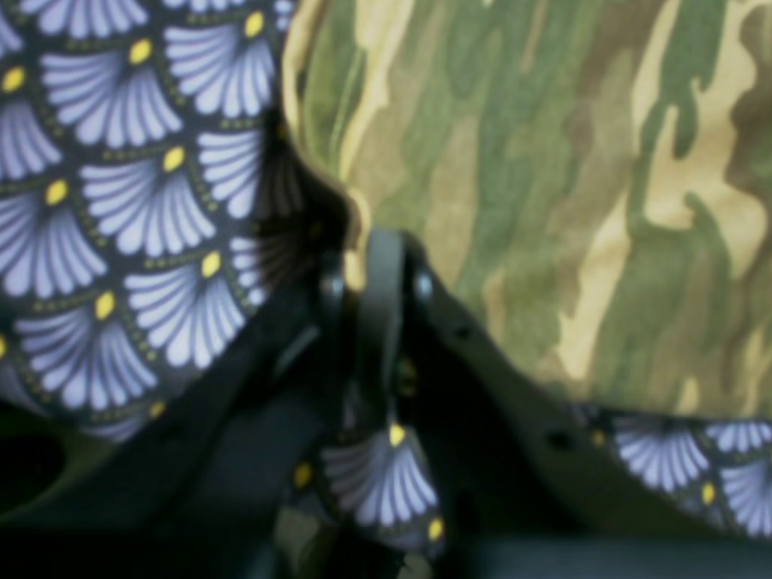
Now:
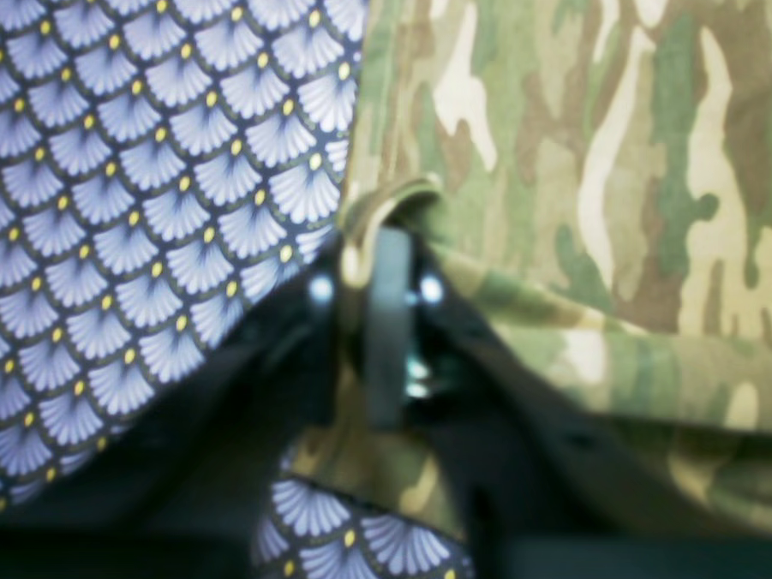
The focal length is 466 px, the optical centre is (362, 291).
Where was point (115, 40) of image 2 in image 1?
out of view
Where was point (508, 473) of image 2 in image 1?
on the gripper
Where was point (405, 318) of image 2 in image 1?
moved
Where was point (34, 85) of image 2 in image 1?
out of view
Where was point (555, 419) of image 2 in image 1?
on the gripper
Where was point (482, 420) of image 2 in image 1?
on the gripper
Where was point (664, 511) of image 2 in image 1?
on the gripper
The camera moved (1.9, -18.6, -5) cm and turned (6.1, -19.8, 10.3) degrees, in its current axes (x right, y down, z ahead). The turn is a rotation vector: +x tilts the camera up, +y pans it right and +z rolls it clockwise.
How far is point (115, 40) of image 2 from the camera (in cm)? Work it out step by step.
In image 1: out of view, so can't triangulate
Depth ≈ 21.8 cm
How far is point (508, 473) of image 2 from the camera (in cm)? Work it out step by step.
In image 1: it moves with the camera, so can't triangulate
Depth ≈ 6.4 cm
